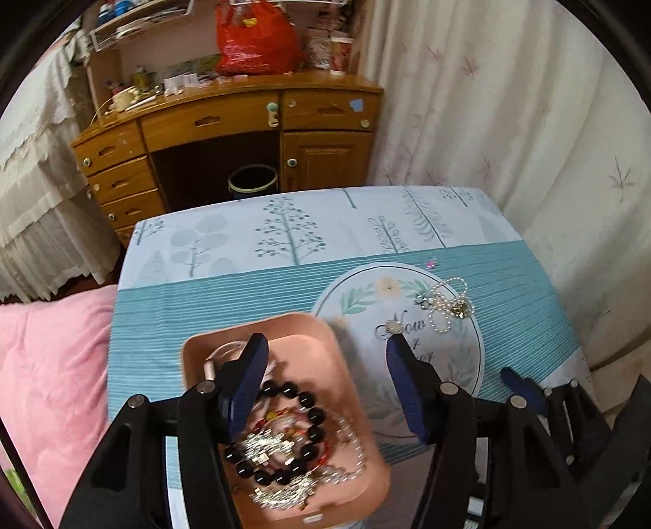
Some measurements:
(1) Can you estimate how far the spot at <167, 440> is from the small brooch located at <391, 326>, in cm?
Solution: Best guess: 25.6 centimeters.
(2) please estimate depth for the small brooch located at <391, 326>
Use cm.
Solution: Estimated at 25.3 centimeters.
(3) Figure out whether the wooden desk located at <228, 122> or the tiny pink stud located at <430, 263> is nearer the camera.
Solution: the tiny pink stud
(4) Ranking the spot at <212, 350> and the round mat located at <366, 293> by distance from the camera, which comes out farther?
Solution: The more distant is the round mat located at <366, 293>.
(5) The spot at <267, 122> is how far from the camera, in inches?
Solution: 27.7 inches or so.
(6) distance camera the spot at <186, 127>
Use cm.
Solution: It's 63.1 centimeters away.
